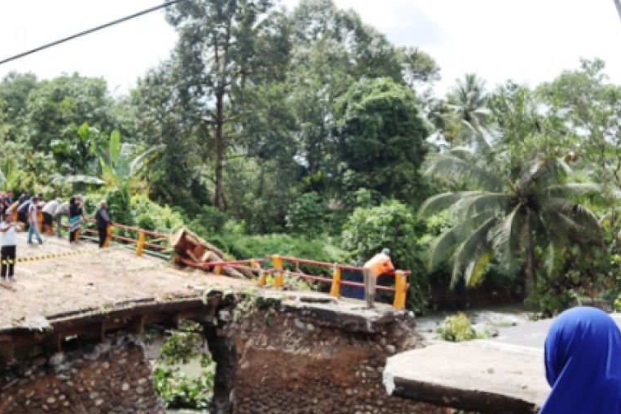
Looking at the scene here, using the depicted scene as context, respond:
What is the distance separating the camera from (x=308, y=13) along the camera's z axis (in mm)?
32600

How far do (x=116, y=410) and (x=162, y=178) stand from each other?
1689 cm

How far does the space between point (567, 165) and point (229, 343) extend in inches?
548

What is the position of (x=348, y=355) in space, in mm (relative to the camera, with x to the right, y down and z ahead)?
(631, 2472, 11968)

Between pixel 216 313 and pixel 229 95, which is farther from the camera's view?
pixel 229 95

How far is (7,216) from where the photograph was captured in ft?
51.6

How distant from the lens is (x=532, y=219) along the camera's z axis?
22230mm

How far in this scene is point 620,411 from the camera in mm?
2194

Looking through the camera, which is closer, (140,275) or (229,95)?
(140,275)

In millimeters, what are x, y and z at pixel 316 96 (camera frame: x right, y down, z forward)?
(228, -4448, 29450)

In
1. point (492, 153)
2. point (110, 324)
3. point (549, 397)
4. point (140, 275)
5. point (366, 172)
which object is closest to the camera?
point (549, 397)

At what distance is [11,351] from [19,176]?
60.7 feet

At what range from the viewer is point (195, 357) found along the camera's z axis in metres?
19.9

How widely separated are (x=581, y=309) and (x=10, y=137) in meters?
35.7

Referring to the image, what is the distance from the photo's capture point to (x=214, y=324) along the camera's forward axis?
42.2 ft

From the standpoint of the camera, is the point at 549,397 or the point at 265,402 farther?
the point at 265,402

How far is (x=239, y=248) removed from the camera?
25412mm

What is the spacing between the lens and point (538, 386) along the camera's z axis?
17.8 ft

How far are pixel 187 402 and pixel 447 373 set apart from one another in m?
12.9

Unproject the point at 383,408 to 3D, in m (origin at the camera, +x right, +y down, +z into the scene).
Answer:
(1.22, 3.35, 11.90)

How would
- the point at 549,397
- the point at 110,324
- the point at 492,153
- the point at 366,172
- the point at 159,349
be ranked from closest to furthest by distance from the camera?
1. the point at 549,397
2. the point at 110,324
3. the point at 159,349
4. the point at 492,153
5. the point at 366,172

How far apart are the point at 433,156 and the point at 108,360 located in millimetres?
16316

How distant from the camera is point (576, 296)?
832 inches
